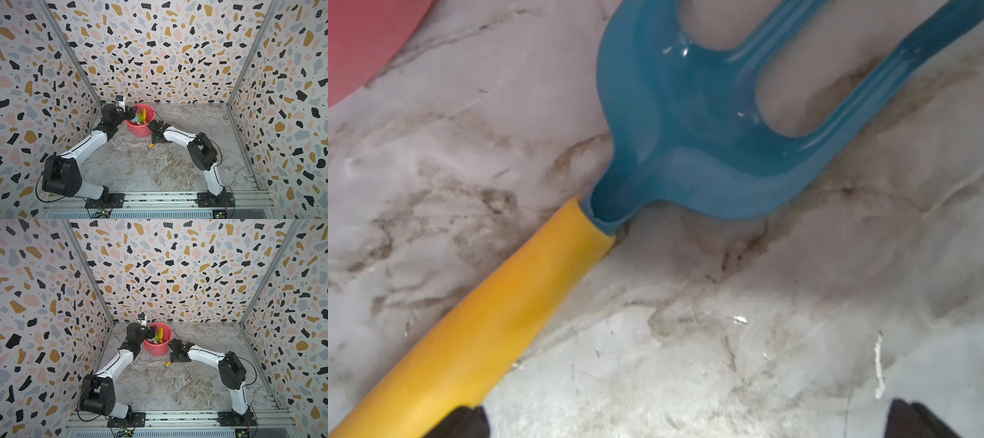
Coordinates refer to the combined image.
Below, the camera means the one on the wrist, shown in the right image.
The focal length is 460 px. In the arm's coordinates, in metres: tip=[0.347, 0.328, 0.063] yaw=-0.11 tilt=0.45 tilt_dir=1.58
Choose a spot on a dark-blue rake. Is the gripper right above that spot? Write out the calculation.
Dark-blue rake: pixel (727, 80)
Where the gripper would land: (702, 341)
Error right in the image ≈ 0.007 m
Error up in the image ≈ 0.073 m
Image right, in the arm's axes = (cos(yaw), sin(yaw)) = (cos(-0.11), sin(-0.11)) = (0.994, -0.110)
Image up, in the arm's axes = (-sin(yaw), cos(yaw)) = (0.110, 0.994)
Move = error right × image right + error up × image up = 0.007 × (0.994, -0.110) + 0.073 × (0.110, 0.994) = (0.015, 0.072) m
New position = tip + move = (0.347, 0.328) + (0.015, 0.072) = (0.362, 0.400) m
Length of the move = √(0.015² + 0.072²) = 0.074 m
Lined up (within 0.02 m)? 0.074 ≥ 0.02, so no
